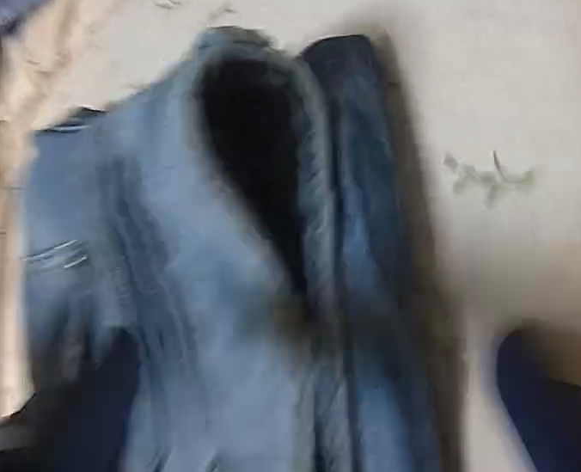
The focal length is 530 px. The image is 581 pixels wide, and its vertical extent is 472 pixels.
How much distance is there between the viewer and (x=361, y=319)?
13.2 cm

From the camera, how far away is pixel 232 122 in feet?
0.44

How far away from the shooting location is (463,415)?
12.4cm

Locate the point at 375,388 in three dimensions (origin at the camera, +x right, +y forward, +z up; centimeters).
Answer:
(2.1, 13.0, -3.9)

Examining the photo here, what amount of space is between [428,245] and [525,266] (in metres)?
0.03

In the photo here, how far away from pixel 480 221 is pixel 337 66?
58mm

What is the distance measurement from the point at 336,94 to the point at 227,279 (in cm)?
5.8

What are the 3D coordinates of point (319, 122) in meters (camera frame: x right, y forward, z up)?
(0.007, 0.135, 0.029)

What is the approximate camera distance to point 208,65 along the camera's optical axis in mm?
123

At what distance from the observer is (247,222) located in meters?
0.13

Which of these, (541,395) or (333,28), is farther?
(333,28)

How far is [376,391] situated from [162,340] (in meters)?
0.07

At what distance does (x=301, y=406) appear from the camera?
0.13 metres

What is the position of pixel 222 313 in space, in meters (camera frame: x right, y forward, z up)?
(-0.019, 0.144, -0.021)

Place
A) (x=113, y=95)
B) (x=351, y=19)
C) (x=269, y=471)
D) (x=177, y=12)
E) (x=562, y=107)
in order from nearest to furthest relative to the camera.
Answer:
(x=562, y=107), (x=269, y=471), (x=351, y=19), (x=177, y=12), (x=113, y=95)

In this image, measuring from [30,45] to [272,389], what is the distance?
445 millimetres

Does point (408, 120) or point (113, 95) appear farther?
point (113, 95)

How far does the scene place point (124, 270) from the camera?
0.17m

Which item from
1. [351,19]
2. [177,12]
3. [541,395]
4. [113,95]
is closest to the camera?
[541,395]

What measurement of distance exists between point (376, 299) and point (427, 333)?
0.02 m

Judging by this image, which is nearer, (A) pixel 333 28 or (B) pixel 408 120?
(B) pixel 408 120

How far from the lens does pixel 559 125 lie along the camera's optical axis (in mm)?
112

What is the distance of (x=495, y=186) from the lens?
124 millimetres
